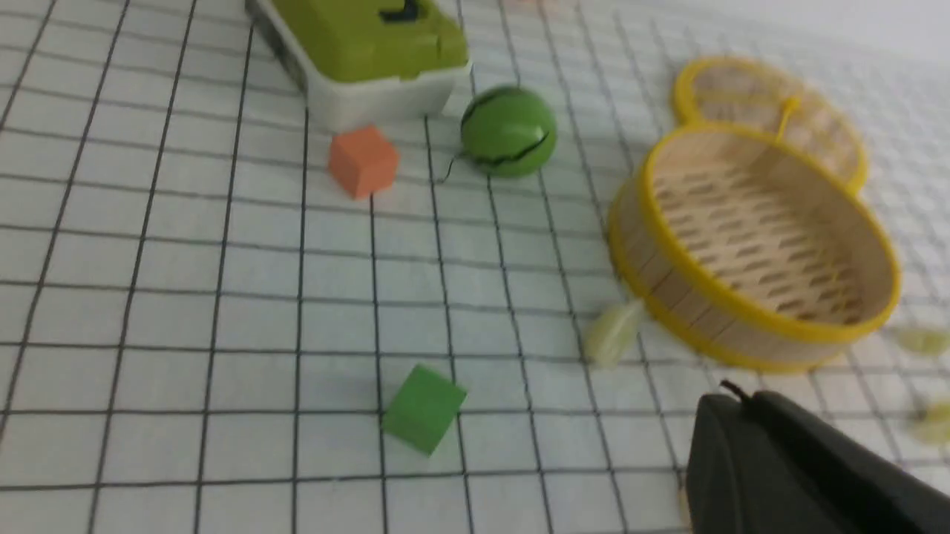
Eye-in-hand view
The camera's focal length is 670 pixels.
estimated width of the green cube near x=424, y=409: 31 mm.
